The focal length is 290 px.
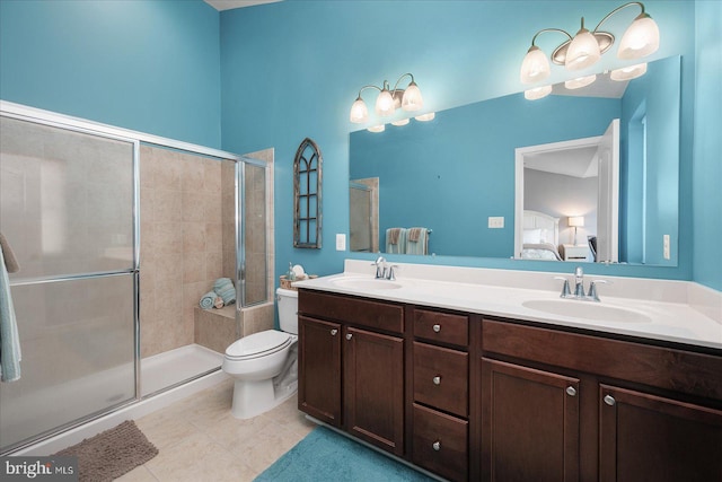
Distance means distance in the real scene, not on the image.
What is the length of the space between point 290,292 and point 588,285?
1870 mm

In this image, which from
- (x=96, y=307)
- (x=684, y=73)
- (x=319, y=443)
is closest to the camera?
(x=684, y=73)

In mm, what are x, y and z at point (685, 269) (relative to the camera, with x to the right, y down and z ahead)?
(1391, 121, 1256)

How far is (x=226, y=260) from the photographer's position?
10.3 ft

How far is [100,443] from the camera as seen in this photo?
166 cm

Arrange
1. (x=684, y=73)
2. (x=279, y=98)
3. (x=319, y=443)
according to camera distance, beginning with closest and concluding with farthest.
1. (x=684, y=73)
2. (x=319, y=443)
3. (x=279, y=98)

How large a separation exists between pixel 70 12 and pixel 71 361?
2.36 metres

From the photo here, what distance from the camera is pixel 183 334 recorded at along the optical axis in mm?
2828

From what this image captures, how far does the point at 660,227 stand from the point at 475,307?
0.92 meters

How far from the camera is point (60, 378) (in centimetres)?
186

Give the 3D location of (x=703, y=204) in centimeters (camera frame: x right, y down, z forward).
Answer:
(135, -14, 115)

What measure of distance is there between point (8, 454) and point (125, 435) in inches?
18.7

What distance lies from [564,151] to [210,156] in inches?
97.1

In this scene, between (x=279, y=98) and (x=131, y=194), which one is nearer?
(x=131, y=194)

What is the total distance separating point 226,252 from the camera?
3.15 meters

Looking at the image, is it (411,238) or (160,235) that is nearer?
(411,238)

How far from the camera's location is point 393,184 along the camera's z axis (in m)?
2.04

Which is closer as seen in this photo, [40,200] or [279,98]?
[40,200]

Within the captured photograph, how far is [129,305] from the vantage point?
202 centimetres

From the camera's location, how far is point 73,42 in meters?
2.04

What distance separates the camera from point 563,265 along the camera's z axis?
150 cm

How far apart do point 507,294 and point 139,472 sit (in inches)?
81.0

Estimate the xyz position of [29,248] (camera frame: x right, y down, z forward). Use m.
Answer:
(-1.98, 0.05, 1.75)
